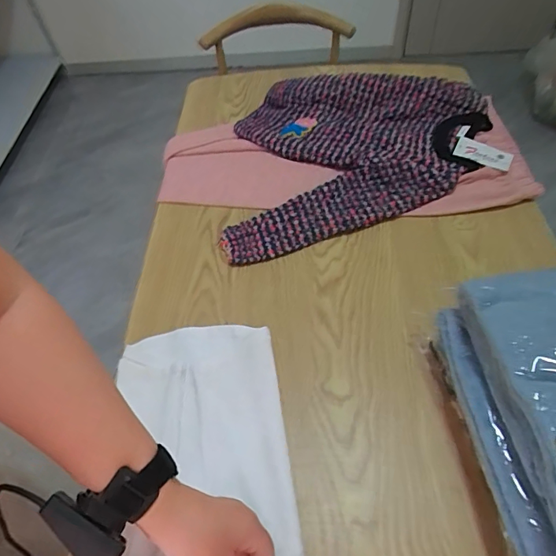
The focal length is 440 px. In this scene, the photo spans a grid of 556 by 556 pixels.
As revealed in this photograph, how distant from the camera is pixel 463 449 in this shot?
44.7cm

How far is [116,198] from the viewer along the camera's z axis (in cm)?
193.5

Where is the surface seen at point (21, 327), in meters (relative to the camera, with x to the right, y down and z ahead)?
(-0.174, 0.034, 0.296)

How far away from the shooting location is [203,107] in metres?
0.93

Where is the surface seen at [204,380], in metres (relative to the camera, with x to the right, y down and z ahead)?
(-0.087, 0.121, 0.513)

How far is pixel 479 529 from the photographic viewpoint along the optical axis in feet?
1.33

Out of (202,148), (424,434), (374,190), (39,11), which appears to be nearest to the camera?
(424,434)

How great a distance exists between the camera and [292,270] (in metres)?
0.62

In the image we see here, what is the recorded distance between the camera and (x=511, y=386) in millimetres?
361

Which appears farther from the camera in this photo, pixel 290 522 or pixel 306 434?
pixel 306 434

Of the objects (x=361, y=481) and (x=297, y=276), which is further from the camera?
(x=297, y=276)

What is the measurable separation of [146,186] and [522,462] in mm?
1842

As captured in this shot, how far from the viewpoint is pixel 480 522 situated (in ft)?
1.34

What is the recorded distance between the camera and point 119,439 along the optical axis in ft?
1.07

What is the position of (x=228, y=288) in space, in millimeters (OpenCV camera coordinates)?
(-70, 14, 607)

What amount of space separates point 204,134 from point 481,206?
50.4 centimetres

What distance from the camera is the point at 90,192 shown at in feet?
6.57

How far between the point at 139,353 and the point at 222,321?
0.362ft

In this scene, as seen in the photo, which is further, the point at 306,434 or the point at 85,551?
the point at 306,434

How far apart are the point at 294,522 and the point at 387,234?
41.1cm

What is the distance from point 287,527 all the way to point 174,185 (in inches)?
22.20

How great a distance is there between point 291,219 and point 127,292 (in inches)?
42.94

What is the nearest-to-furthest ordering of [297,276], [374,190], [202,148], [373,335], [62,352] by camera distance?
[62,352], [373,335], [297,276], [374,190], [202,148]
